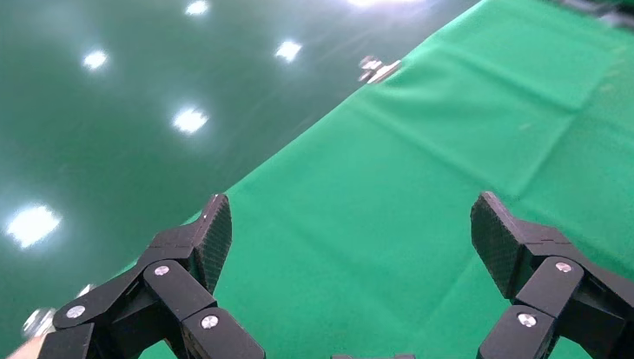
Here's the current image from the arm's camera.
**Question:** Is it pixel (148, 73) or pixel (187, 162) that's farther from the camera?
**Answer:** pixel (148, 73)

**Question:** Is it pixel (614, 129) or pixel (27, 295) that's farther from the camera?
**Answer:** pixel (614, 129)

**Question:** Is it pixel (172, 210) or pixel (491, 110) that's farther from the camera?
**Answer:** pixel (491, 110)

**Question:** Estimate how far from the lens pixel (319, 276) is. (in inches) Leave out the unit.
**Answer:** 18.8

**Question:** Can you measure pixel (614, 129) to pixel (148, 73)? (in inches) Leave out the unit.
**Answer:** 32.4

